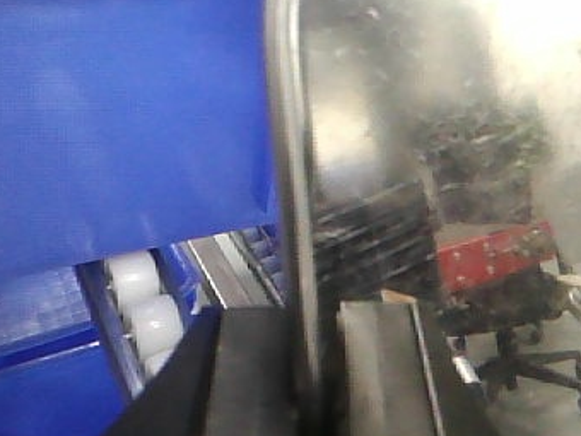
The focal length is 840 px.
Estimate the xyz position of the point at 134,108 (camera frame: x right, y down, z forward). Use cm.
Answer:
(-7.3, -5.1, 38.8)

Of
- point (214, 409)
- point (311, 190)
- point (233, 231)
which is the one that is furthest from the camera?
point (233, 231)

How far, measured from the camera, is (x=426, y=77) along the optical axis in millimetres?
160

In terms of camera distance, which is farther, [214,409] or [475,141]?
[475,141]

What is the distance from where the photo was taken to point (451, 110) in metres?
0.166

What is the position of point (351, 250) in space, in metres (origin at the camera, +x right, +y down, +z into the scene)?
(0.011, 0.006, 0.154)

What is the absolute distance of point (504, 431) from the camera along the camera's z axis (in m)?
0.201

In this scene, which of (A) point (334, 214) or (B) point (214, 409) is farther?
(A) point (334, 214)

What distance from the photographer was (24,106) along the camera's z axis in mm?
364

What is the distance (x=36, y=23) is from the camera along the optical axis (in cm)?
34.0

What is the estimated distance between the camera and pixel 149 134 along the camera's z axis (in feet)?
1.316

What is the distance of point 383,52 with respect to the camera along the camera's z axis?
15.5 cm

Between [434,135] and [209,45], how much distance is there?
0.788 feet

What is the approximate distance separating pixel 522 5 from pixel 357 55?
1.72 inches

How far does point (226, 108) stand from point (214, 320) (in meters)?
0.308

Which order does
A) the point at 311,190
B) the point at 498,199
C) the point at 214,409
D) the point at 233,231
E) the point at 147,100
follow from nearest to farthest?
the point at 214,409 < the point at 311,190 < the point at 498,199 < the point at 147,100 < the point at 233,231

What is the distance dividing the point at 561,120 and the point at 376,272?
0.199 feet

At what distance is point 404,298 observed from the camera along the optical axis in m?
0.165

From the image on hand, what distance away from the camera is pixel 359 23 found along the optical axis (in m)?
0.152

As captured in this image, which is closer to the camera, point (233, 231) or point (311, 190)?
point (311, 190)

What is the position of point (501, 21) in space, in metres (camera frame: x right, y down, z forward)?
(0.043, -0.040, 0.169)

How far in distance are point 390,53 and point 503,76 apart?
31 millimetres

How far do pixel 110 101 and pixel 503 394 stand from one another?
238mm
